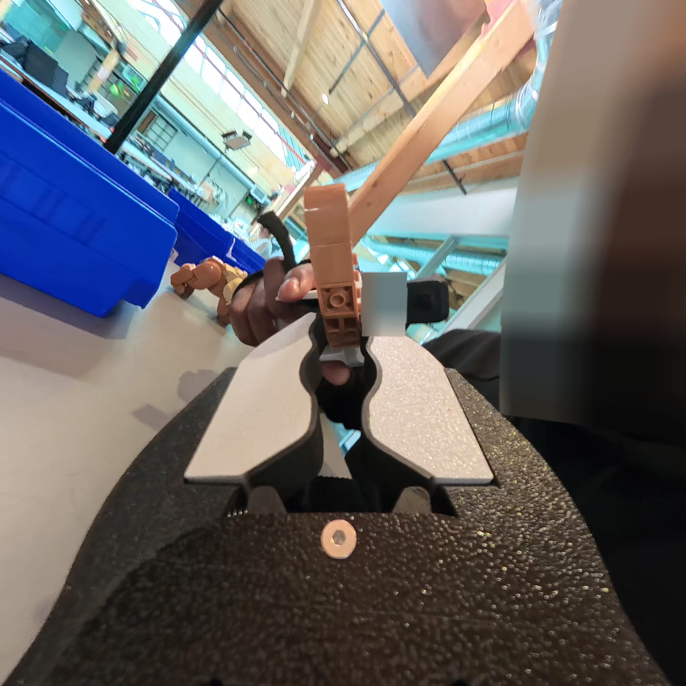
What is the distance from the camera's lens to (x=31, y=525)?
0.11 meters

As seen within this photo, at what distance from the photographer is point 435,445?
6.9 centimetres

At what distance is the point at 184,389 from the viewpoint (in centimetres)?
24.5

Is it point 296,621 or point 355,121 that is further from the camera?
point 355,121

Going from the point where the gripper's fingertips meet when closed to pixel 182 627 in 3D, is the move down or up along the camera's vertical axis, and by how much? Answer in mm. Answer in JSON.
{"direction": "down", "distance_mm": 50}

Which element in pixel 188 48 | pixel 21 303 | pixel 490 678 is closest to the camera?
pixel 490 678

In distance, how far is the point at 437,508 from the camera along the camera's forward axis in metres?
0.06

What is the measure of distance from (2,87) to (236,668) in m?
0.50

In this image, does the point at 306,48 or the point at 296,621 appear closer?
the point at 296,621

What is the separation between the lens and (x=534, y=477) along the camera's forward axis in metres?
0.06

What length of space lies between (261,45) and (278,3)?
3.651 ft

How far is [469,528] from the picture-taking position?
5.1 centimetres

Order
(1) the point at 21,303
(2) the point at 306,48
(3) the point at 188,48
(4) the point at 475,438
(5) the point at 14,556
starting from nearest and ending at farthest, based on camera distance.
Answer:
1. (4) the point at 475,438
2. (5) the point at 14,556
3. (1) the point at 21,303
4. (3) the point at 188,48
5. (2) the point at 306,48

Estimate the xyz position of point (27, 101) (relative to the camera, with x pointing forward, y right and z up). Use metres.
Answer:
(0.296, -0.324, 0.249)

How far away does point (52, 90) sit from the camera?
10.198 ft

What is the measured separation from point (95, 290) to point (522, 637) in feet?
1.01

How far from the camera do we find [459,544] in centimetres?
4.8

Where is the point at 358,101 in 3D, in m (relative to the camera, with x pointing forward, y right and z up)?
(4.069, 0.225, 3.412)

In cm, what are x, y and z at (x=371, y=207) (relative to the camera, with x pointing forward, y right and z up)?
(171.1, 16.9, 80.4)

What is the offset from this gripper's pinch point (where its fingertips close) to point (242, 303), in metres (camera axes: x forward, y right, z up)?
(0.109, -0.087, 0.023)

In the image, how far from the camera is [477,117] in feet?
6.83

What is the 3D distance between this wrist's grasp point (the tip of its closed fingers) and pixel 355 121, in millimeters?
5525

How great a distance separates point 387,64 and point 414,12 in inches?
81.70

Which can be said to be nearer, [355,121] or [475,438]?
[475,438]

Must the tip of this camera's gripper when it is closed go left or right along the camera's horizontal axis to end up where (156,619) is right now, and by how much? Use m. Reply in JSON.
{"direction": "left", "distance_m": 0.025}

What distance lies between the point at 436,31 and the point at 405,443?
2496 mm

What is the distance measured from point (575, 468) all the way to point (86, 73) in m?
7.38
